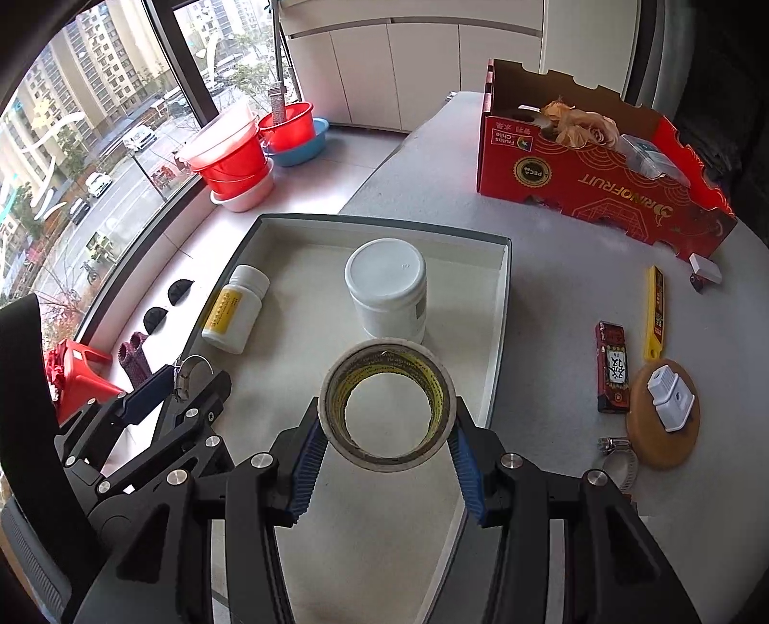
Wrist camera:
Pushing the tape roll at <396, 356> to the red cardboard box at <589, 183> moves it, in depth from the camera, farther
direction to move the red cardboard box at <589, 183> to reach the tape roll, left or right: left
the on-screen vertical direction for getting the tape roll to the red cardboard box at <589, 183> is up
